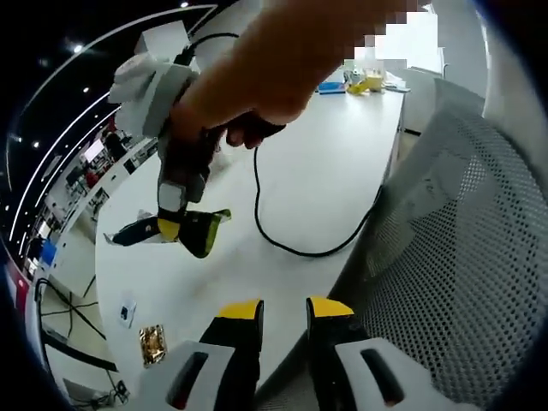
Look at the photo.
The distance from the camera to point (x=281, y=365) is 0.131 m.
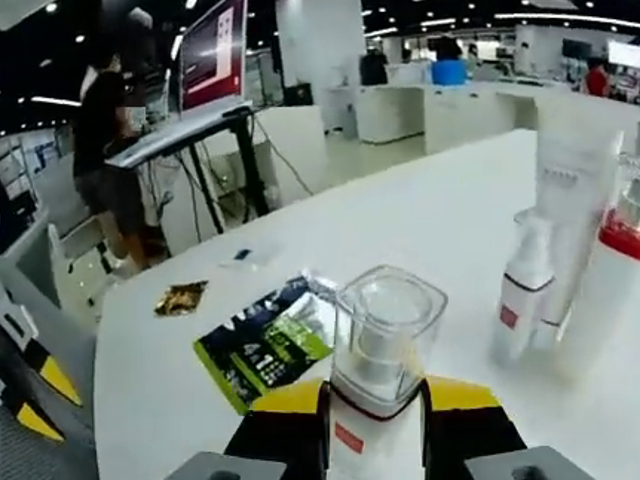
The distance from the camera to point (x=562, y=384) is 0.160 m.
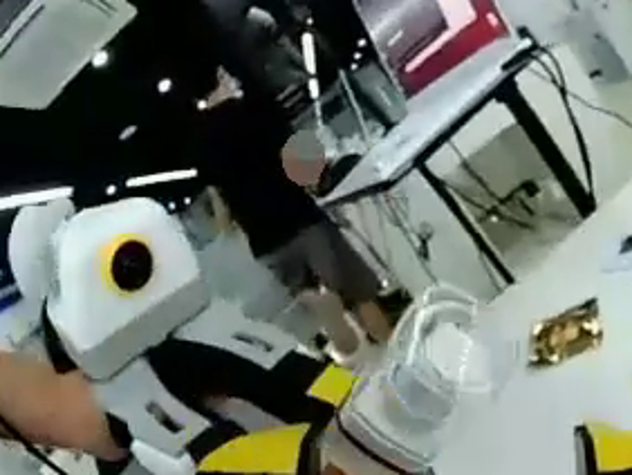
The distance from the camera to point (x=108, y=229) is 0.195 m.
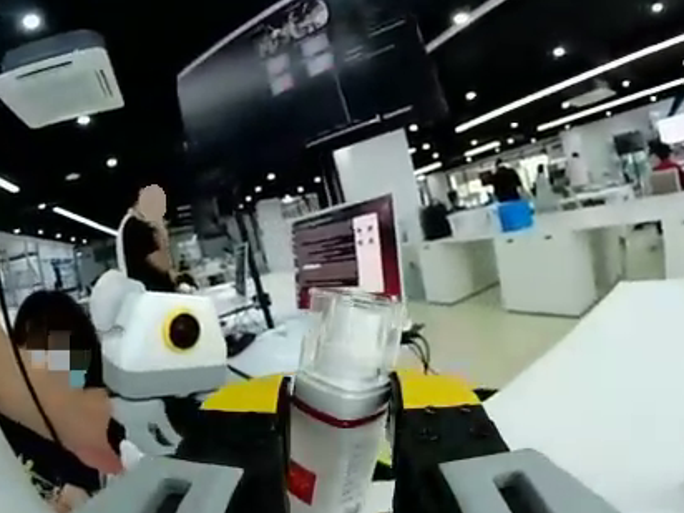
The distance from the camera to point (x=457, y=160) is 5.001 m.
